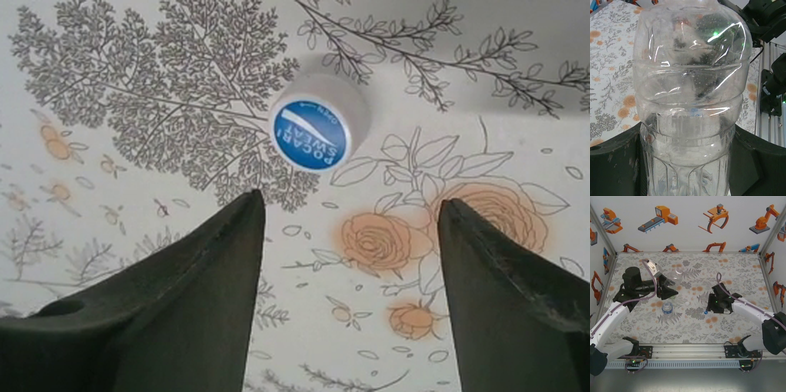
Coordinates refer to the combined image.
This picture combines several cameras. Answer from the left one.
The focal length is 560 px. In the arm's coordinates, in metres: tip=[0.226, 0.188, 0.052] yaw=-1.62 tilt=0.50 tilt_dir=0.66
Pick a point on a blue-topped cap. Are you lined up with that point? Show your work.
Blue-topped cap: pixel (312, 123)
Where the gripper would land: (395, 135)
Gap right in the picture ≈ -0.022 m
Gap up in the picture ≈ 0.008 m
Picture right, in the arm's axes = (cos(yaw), sin(yaw)) = (cos(-1.62), sin(-1.62)) = (-0.049, -0.999)
Picture up, in the arm's axes = (-sin(yaw), cos(yaw)) = (0.999, -0.049)
Move = gap right × picture right + gap up × picture up = -0.022 × (-0.049, -0.999) + 0.008 × (0.999, -0.049) = (0.009, 0.022) m
Target = tip + move = (0.226, 0.188) + (0.009, 0.022) = (0.235, 0.210) m
Distance to move = √(0.009² + 0.022²) = 0.024 m
Lined up (within 0.02 m)? 0.024 ≥ 0.02, so no
